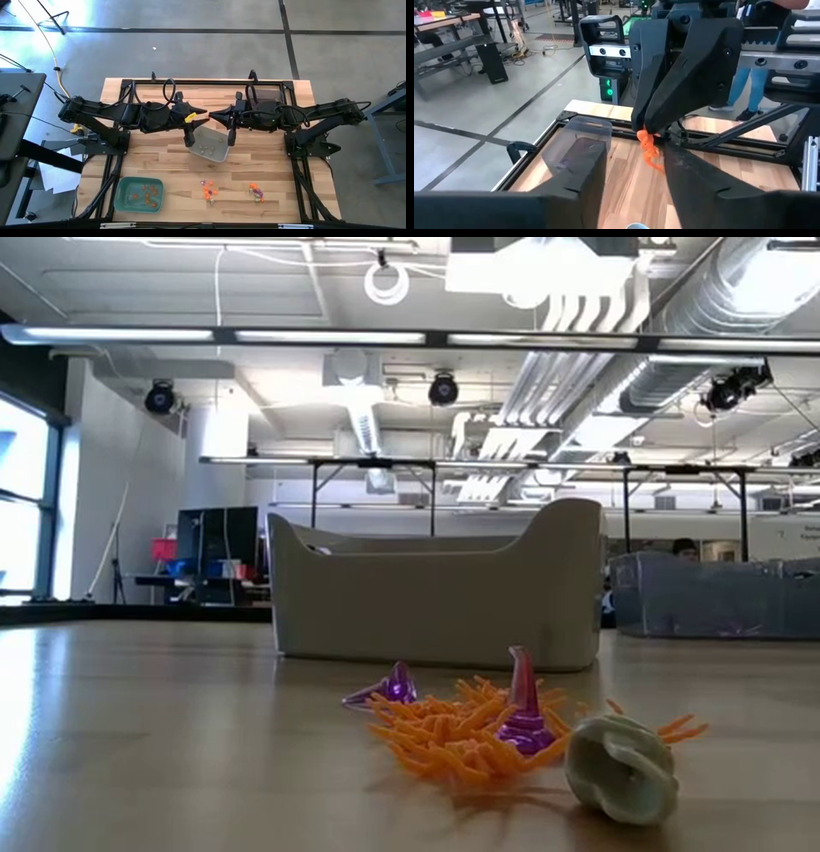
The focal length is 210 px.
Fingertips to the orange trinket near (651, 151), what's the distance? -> 0.008m.
